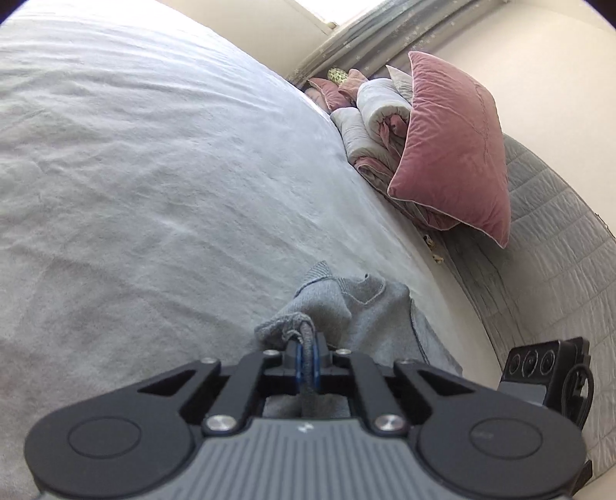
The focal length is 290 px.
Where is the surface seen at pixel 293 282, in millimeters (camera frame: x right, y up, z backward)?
(-11, -10, -248)

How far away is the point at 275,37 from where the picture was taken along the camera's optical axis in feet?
5.219

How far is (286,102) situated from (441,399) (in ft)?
2.794

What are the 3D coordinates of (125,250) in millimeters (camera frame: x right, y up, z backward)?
(-103, 12, -142)

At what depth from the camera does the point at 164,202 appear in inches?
7.37

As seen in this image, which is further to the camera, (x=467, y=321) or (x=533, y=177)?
(x=533, y=177)

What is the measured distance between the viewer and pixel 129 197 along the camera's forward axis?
164mm

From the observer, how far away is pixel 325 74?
1.771m

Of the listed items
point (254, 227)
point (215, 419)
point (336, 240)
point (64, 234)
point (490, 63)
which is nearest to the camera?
point (215, 419)

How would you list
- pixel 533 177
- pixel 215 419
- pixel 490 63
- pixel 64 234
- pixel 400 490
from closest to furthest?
pixel 400 490 < pixel 215 419 < pixel 64 234 < pixel 533 177 < pixel 490 63

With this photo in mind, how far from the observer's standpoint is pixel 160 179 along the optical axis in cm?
19.6

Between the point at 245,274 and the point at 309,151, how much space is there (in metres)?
0.425

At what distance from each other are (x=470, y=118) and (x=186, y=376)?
35.72 inches

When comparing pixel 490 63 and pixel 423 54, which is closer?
pixel 423 54

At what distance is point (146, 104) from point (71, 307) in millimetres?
247

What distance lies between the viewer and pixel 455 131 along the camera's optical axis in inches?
25.46

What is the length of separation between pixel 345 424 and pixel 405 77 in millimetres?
1236

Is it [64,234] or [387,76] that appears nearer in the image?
[64,234]

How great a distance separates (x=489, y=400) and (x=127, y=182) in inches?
8.94

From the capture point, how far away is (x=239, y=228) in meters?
0.236

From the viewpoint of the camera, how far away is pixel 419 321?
423 mm

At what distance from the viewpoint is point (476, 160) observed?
0.647 m

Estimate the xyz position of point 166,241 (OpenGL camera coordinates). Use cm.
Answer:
(-8.9, 1.9, -16.9)
